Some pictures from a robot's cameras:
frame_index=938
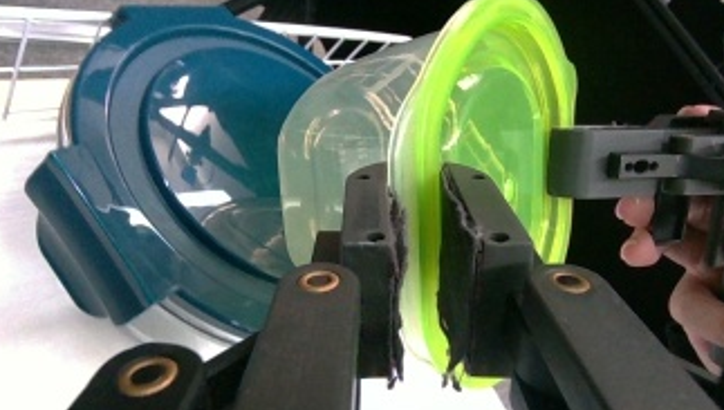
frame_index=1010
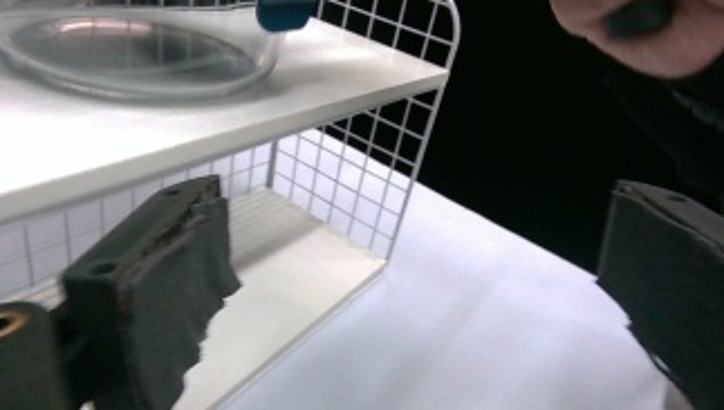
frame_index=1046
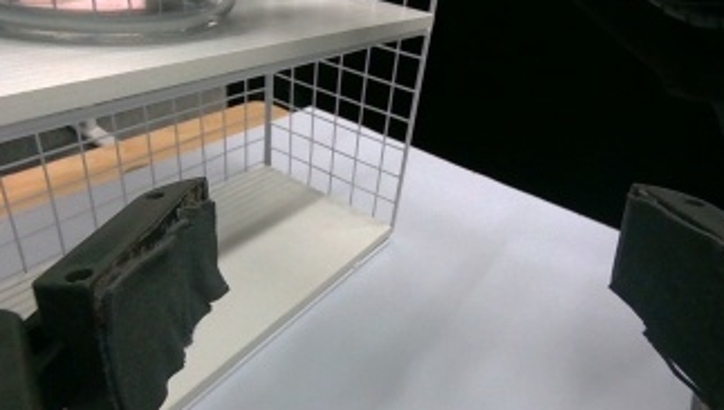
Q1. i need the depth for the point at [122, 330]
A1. 68mm

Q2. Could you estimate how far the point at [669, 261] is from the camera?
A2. 83mm

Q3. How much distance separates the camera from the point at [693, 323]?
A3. 78mm

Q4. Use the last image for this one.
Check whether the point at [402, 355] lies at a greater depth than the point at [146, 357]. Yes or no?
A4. Yes

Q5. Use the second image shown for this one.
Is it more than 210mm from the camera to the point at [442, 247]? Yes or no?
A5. Yes

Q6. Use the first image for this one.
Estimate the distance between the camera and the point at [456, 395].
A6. 556mm

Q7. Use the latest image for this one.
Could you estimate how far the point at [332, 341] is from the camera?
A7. 337mm

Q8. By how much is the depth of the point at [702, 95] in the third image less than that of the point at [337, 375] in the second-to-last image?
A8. 149mm

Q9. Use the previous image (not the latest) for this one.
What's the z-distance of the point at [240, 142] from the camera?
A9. 204mm

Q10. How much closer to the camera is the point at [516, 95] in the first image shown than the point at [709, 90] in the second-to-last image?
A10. 27mm

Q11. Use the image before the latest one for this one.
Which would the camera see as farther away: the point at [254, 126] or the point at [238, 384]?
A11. The point at [238, 384]

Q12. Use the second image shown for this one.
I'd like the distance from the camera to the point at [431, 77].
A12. 339mm

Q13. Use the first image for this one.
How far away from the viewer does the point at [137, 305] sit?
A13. 139mm

